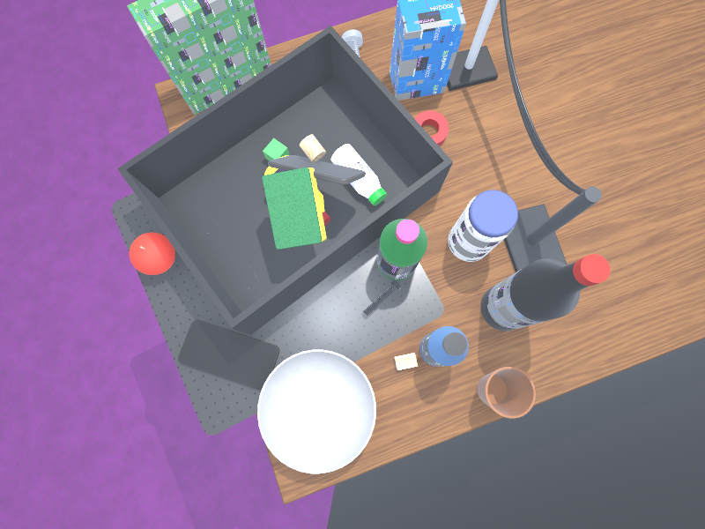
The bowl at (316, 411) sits 73 cm from the camera.
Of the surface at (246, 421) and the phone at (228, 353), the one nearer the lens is the phone at (228, 353).
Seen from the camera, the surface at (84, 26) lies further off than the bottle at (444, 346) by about 130 cm.
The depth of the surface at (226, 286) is 77 cm.
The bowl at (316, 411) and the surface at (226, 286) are 25 cm apart.
